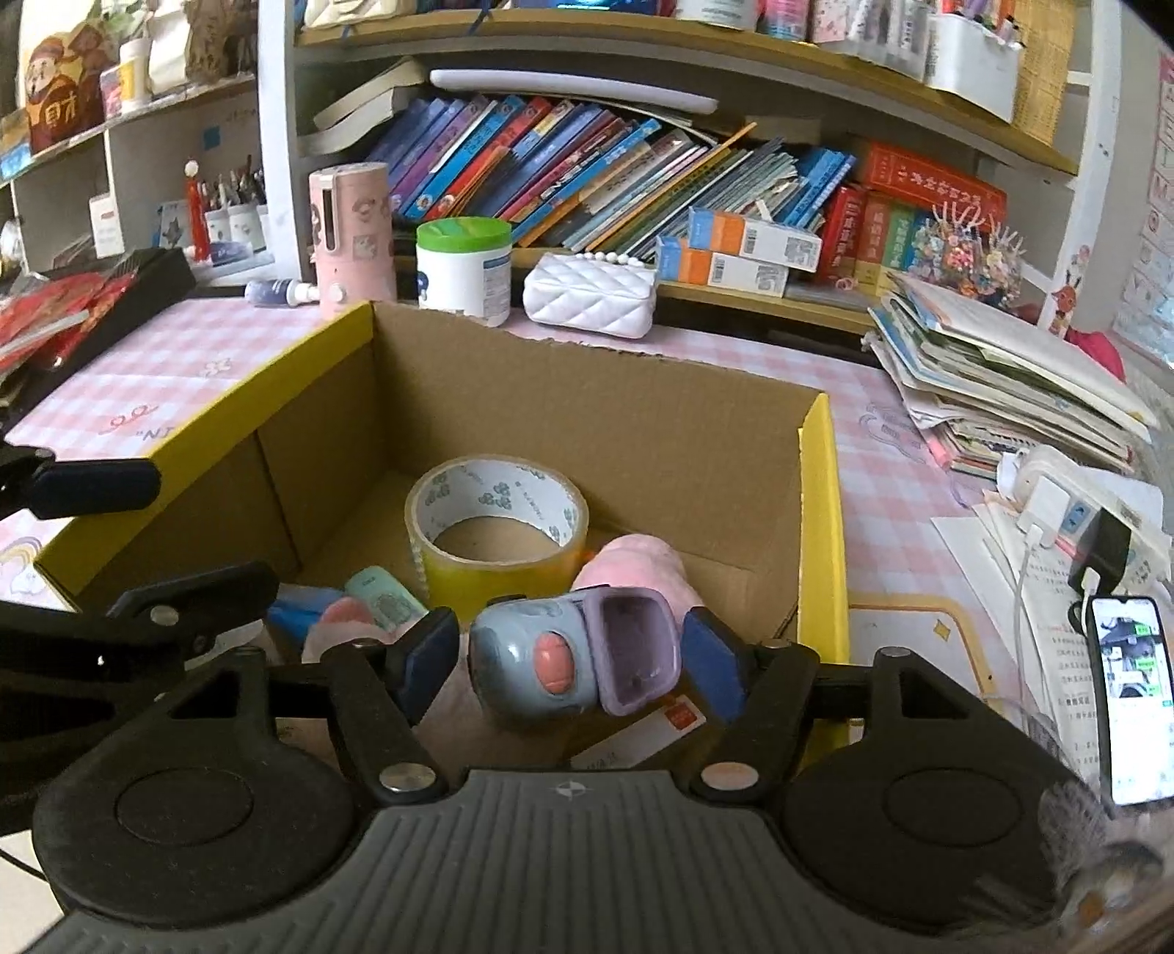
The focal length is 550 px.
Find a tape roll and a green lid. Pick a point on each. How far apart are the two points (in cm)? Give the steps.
Tape roll: pixel (507, 488), depth ~ 29.9 cm
Green lid: pixel (470, 233), depth ~ 46.0 cm
Offset across the image ~ 24.0 cm
Depth offset = 46.0 - 29.9 = 16.1 cm
Straight-line distance = sqrt(offset across the image**2 + depth offset**2) = sqrt(24.0**2 + 16.1**2) = 28.9 cm
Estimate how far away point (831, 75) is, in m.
0.40
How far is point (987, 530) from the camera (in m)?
0.33
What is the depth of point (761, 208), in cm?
53.9
